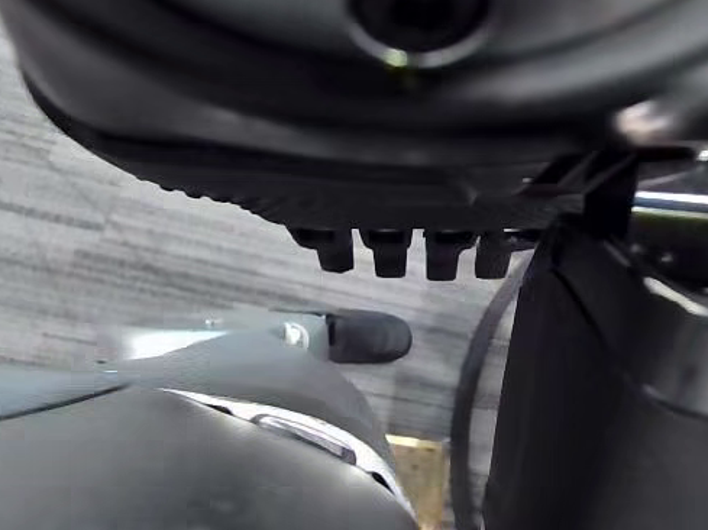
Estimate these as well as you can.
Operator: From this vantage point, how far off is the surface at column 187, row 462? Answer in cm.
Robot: Looks like 7.4 cm.
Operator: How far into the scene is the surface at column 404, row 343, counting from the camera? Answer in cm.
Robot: Looks like 54.6 cm.
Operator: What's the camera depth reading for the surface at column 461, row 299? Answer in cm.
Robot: I'd estimate 58.6 cm.
